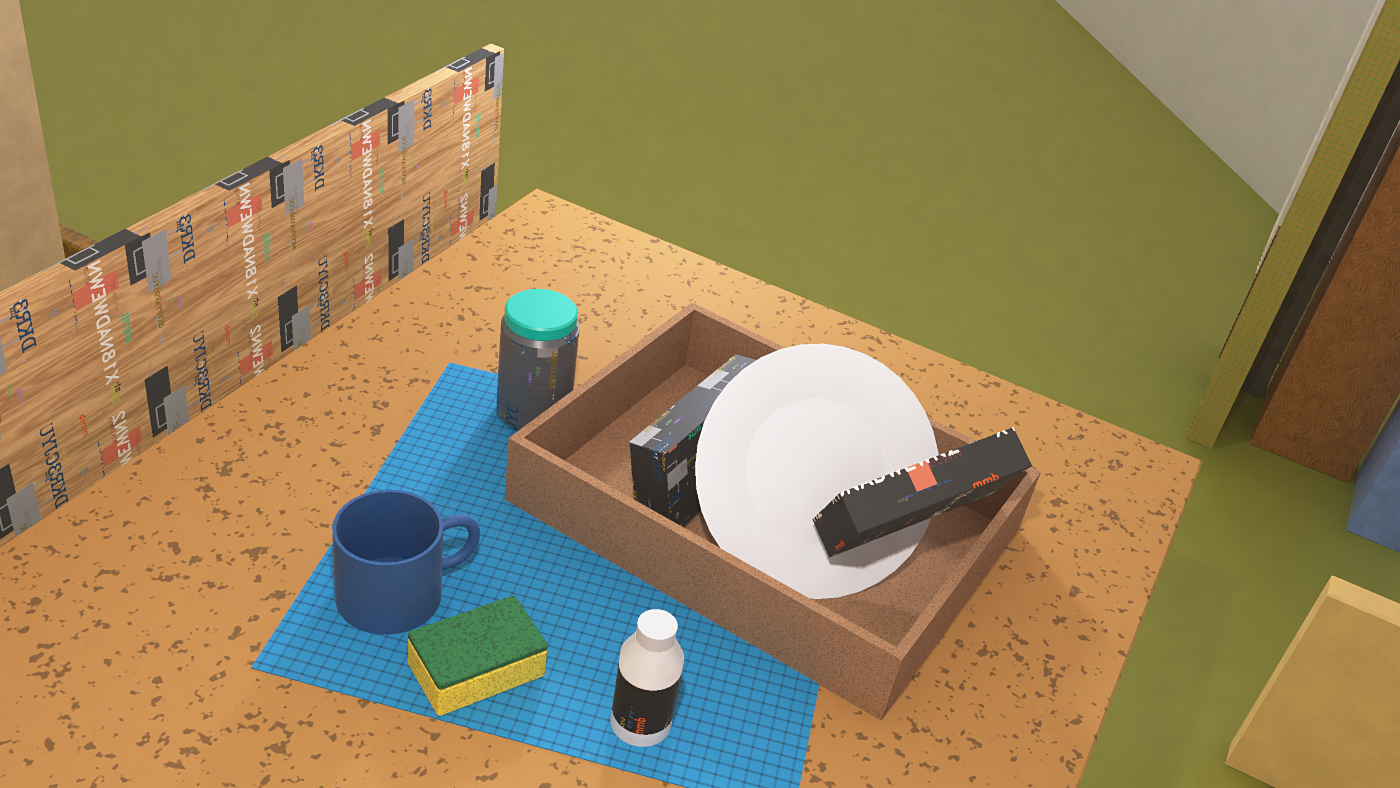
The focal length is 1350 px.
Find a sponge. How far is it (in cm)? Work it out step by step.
Location: (476, 654)
Edges: (416, 676), (537, 630)
Apparent size = sqrt((537 - 416)**2 + (676 - 630)**2) = 129 px
Actual size ~ 10.1 cm
Distance = focal length * actual size / apparent size = 1350 * 10.1 / 129 = 105.7 cm
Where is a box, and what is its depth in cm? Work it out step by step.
Location: (920, 491)
Edges: (818, 531), (1024, 450)
Apparent size = sqrt((1024 - 818)**2 + (531 - 450)**2) = 221 px
Actual size ~ 19.0 cm
Distance = focal length * actual size / apparent size = 1350 * 19.0 / 221 = 116.1 cm
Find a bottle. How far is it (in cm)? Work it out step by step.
Location: (647, 681)
Edges: (617, 672), (679, 683)
Apparent size = sqrt((679 - 617)**2 + (683 - 672)**2) = 63 px
Actual size ~ 4.8 cm
Distance = focal length * actual size / apparent size = 1350 * 4.8 / 63 = 102.9 cm
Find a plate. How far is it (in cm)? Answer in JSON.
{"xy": [803, 458], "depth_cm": 122.3}
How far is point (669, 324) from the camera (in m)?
1.383
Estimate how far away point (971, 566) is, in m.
1.161
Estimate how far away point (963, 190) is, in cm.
379.8
